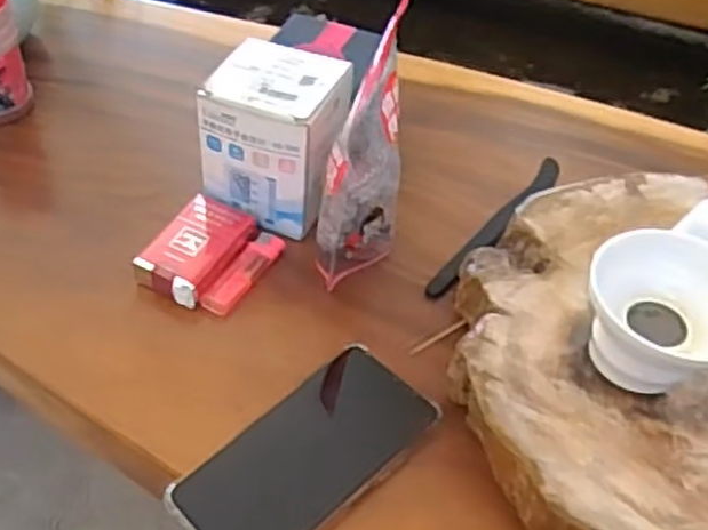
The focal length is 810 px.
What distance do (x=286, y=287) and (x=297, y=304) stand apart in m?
0.02

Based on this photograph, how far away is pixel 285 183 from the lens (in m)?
0.57

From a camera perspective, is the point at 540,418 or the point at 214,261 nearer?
the point at 540,418

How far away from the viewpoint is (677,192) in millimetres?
595

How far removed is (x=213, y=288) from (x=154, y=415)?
0.11 metres

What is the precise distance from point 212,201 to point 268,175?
0.217ft

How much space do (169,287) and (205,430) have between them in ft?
0.39

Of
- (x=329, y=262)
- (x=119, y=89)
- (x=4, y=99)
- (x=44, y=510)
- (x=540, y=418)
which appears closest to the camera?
(x=540, y=418)

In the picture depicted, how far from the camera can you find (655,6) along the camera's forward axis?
89.7cm

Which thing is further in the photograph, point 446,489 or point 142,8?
point 142,8

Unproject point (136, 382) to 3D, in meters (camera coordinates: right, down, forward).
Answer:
(-0.140, 0.076, 0.508)

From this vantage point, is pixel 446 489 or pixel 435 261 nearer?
pixel 446 489

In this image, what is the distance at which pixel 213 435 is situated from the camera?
18.95 inches

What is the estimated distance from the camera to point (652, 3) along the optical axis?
89.7 centimetres

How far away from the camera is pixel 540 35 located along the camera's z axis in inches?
37.14

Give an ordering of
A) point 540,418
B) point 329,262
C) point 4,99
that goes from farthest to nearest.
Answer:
point 4,99
point 329,262
point 540,418

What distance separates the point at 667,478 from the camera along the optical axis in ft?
1.48

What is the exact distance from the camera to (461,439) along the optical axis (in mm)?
496

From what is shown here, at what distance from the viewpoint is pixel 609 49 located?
0.92m

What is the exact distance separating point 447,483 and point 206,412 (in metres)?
0.15

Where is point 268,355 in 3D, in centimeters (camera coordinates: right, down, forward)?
(-5.8, 6.0, 53.7)

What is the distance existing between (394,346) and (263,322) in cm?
8.9

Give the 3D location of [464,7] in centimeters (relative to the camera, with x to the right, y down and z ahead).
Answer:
(12.2, -29.4, 95.4)
